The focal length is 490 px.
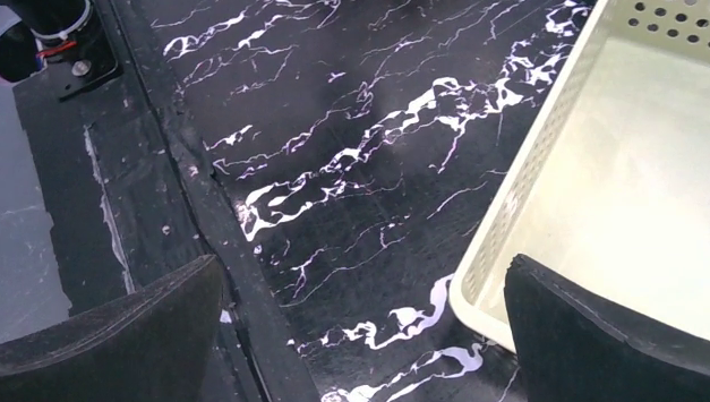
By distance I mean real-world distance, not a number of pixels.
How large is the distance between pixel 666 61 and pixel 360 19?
26.3cm

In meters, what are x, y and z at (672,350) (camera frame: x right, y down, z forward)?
(0.050, 0.024, 0.075)

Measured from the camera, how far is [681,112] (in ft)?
1.186

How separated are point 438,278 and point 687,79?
24.9cm

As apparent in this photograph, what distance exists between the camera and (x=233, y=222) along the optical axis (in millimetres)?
404

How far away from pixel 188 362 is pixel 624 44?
41.0 cm

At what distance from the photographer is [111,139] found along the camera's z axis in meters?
0.464

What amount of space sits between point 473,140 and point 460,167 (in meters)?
0.026

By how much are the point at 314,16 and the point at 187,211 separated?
0.725 feet

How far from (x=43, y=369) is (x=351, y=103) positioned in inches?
14.74

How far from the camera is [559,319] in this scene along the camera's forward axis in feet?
0.346

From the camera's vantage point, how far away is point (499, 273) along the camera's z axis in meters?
0.339

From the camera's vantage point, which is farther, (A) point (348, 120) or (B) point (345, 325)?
(A) point (348, 120)

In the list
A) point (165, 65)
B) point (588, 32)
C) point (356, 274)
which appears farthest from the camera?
point (165, 65)

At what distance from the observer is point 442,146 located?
1.285ft

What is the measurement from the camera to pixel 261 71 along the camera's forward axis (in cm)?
46.1

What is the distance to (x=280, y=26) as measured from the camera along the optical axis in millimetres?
479

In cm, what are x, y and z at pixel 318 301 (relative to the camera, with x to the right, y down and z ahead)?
(-2.6, 7.4, 36.0)

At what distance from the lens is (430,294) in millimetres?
346

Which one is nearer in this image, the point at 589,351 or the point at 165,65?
the point at 589,351

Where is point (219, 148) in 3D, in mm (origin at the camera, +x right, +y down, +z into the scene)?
(-119, -46, 433)

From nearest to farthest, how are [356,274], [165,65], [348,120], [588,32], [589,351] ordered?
[589,351] → [588,32] → [356,274] → [348,120] → [165,65]

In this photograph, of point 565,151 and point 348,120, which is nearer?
point 565,151
